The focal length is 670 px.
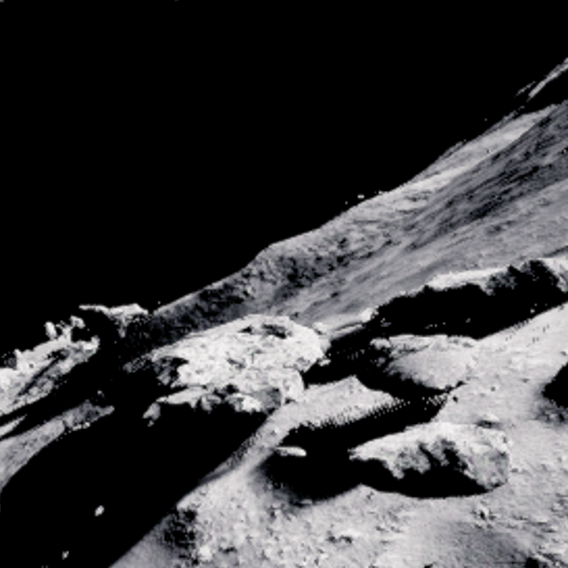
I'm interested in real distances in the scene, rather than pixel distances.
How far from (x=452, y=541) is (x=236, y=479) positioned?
2042 mm

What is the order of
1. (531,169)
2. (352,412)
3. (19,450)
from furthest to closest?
1. (19,450)
2. (531,169)
3. (352,412)

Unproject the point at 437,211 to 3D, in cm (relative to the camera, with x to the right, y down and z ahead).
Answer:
(448, -195, 2159)

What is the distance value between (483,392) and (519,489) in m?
1.27

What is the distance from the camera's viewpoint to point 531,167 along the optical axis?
15.0 m

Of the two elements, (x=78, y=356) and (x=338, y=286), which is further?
(x=78, y=356)

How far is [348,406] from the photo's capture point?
204 inches

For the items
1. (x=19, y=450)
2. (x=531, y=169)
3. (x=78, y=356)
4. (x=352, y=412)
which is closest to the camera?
(x=352, y=412)

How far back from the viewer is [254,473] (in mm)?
4658

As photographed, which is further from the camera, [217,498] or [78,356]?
[78,356]

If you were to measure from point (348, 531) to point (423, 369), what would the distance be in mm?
1268

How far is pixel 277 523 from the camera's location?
3.80 meters

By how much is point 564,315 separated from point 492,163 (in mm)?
21418

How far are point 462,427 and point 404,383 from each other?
126 centimetres

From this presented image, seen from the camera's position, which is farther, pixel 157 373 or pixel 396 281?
pixel 396 281

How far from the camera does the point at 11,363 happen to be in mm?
59888

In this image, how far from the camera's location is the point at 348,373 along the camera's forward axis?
627cm

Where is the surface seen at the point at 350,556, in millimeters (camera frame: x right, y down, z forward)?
(330, 1356, 3177)

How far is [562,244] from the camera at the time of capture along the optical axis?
7727 millimetres

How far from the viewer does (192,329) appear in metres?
33.0

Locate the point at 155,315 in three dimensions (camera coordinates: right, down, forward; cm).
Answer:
(-764, 199, 3871)

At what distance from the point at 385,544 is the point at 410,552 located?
17 cm

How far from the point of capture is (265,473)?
4.58m
